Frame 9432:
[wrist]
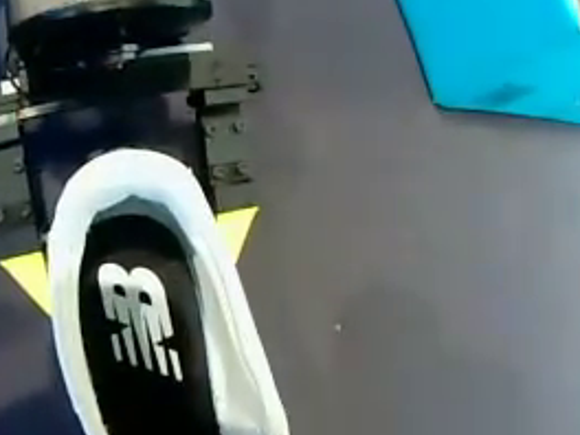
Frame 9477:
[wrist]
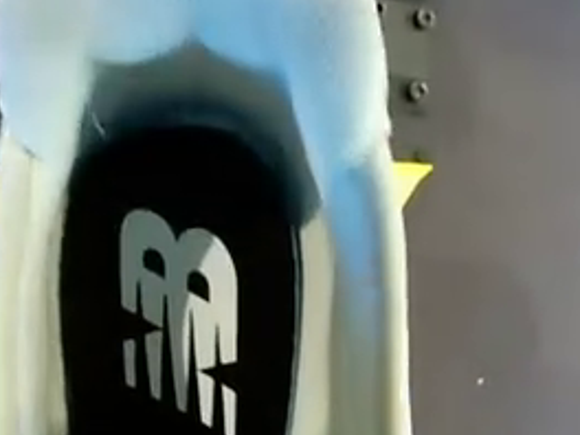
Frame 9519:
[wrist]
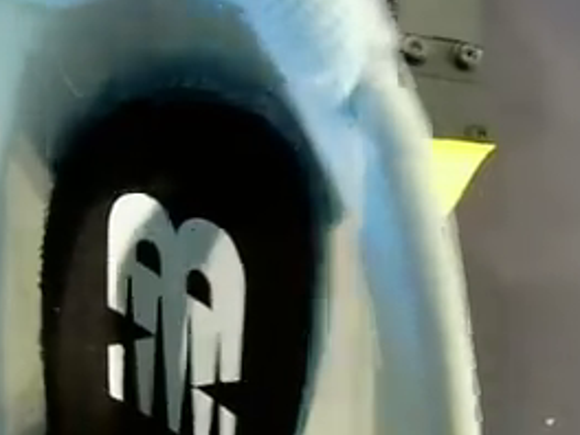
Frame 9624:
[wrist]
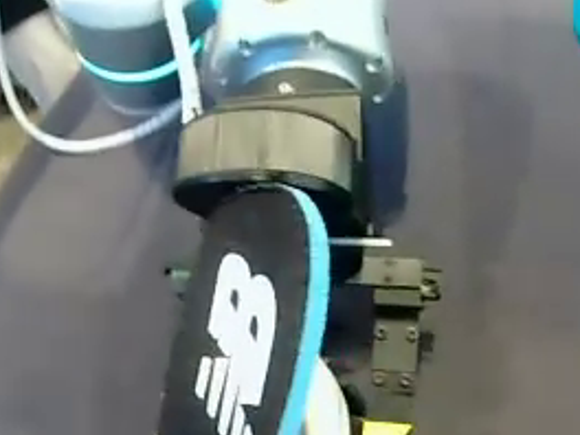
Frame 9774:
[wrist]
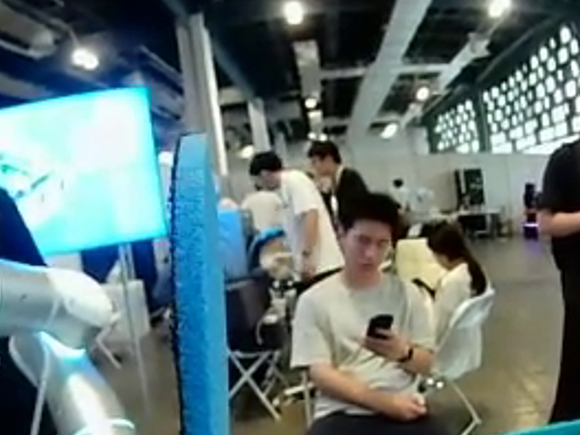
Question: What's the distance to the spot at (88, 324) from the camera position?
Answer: ~59 centimetres

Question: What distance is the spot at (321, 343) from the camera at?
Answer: ~151 centimetres

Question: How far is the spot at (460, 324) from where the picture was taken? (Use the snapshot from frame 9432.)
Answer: ~31 centimetres

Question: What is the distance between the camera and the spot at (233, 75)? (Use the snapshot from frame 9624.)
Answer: ~23 centimetres

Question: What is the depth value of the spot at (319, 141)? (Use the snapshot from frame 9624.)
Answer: ~16 centimetres

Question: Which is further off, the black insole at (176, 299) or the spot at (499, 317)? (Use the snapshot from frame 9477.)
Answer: the spot at (499, 317)

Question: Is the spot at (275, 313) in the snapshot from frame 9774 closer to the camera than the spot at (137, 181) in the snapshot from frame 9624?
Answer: no

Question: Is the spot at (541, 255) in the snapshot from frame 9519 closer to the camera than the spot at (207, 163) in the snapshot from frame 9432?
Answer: yes

